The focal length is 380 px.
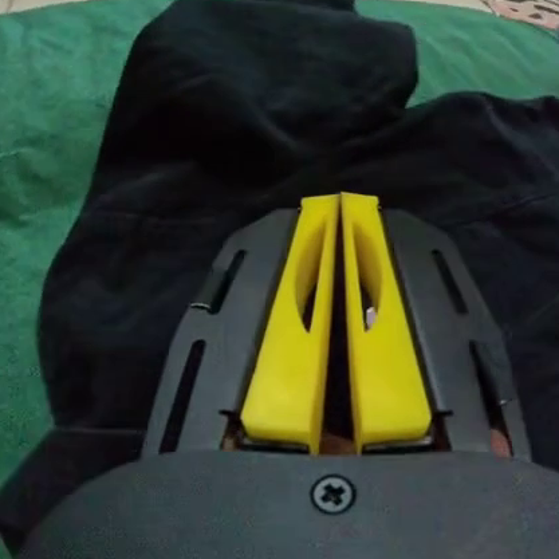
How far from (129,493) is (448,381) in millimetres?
61

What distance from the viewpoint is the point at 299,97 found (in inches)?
8.14

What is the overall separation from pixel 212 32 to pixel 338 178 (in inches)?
4.83

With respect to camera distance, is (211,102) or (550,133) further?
(550,133)

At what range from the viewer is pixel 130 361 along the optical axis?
0.460 ft

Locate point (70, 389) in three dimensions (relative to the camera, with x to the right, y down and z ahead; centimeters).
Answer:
(-8.1, 4.4, 13.5)

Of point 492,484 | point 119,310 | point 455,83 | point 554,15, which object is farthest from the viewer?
point 554,15

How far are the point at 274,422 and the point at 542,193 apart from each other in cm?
30.6

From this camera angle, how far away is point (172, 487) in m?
0.06

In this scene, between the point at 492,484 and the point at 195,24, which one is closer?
the point at 492,484

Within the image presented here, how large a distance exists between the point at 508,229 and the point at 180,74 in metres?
0.24

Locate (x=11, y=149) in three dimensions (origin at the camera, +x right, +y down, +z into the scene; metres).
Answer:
(-0.168, -0.069, 0.193)

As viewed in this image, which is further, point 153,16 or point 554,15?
point 554,15

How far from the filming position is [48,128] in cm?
20.1

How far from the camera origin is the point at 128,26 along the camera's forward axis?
23.6 centimetres

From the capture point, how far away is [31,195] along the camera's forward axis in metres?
0.20

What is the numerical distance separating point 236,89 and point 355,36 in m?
0.10

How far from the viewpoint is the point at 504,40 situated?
37.0 centimetres

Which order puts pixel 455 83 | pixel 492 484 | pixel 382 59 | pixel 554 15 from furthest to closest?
pixel 554 15 > pixel 455 83 > pixel 382 59 > pixel 492 484

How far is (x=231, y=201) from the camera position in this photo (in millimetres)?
194

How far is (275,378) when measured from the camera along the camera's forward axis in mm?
75

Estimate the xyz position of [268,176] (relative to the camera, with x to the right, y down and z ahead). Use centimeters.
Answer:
(-0.7, -5.6, 20.1)

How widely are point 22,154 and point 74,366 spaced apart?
0.469ft
